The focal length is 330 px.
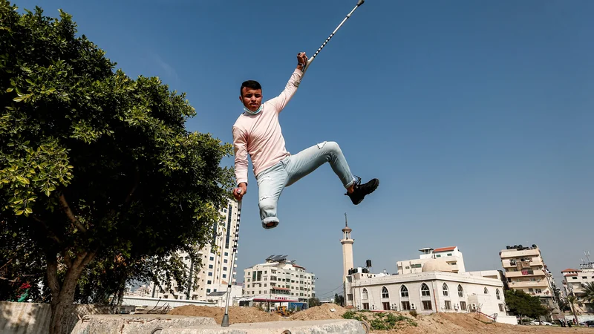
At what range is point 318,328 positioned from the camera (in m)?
3.07

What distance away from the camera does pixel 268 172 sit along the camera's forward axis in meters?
4.02

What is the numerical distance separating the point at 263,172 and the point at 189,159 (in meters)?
6.23

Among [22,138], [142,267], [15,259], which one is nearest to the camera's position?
[22,138]

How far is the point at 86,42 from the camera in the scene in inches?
356

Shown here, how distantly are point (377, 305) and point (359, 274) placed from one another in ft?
33.6

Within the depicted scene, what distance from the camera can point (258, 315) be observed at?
20.7m

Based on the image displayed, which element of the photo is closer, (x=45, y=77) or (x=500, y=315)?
(x=45, y=77)

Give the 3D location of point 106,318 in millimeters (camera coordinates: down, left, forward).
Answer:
(2427, 3044, 5305)

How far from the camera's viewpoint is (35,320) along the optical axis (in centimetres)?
944

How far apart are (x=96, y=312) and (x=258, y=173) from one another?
9779mm

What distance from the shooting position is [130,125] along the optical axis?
329 inches

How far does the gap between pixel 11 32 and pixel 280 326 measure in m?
8.74

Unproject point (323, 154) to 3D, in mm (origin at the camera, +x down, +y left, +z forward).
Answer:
(-168, -340, 4285)

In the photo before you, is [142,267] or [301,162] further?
[142,267]

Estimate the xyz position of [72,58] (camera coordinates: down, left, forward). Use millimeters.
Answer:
(-2885, 5958, 8805)

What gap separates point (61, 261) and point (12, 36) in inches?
326

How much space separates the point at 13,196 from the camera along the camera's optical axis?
22.3ft

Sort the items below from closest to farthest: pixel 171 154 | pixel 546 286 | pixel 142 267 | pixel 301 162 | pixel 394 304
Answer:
pixel 301 162 < pixel 171 154 < pixel 142 267 < pixel 394 304 < pixel 546 286

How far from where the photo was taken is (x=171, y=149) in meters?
9.26

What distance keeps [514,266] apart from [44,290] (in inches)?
3014

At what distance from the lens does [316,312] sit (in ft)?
79.9
